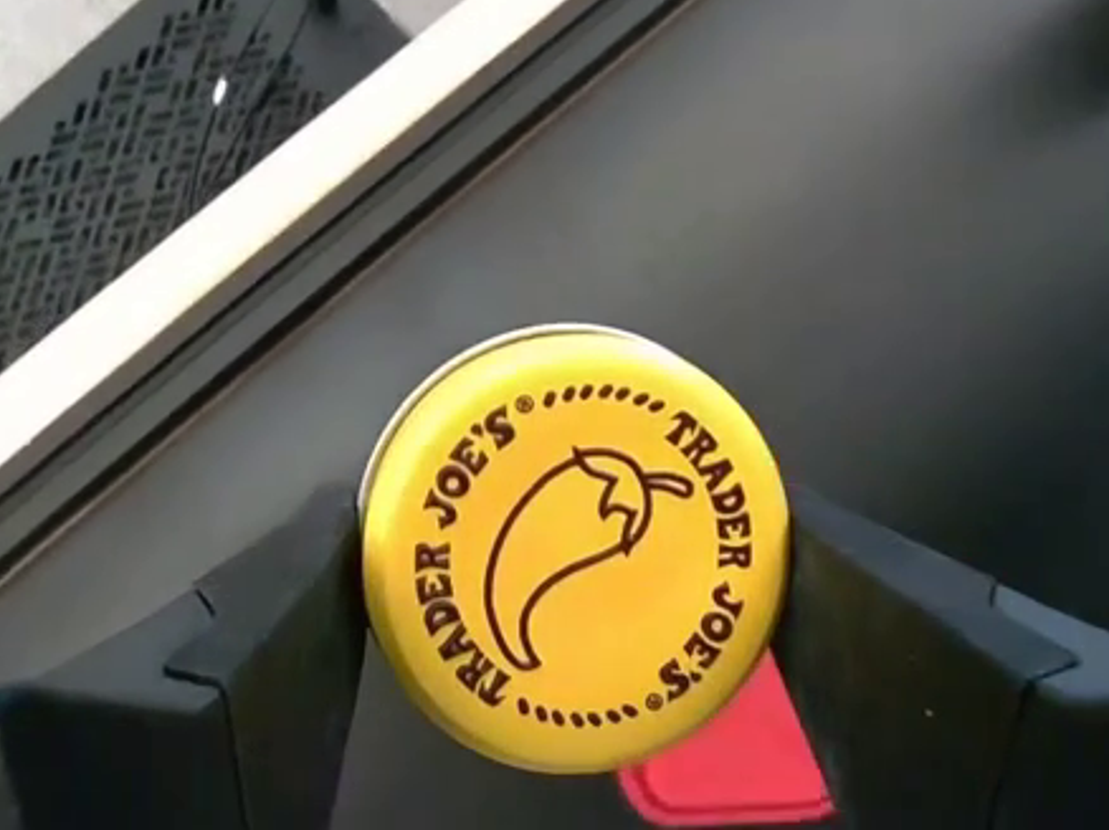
### the yellow-lidded jar located at [570, 547] how wide
(Unit: cm)
4.7cm

### Along the viewing direction, how far away is the yellow-lidded jar located at [570, 547] (cm)?
8.8cm

